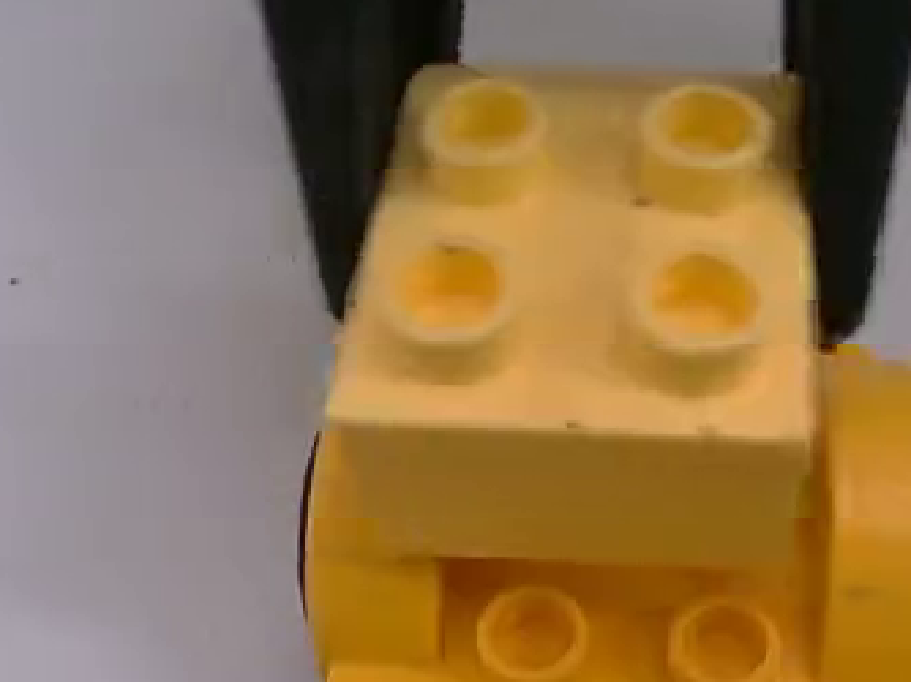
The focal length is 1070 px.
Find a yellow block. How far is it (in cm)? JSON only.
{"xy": [571, 377], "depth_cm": 7.4}
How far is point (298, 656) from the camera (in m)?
0.115
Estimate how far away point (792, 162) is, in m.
0.083
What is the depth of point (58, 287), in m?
0.144
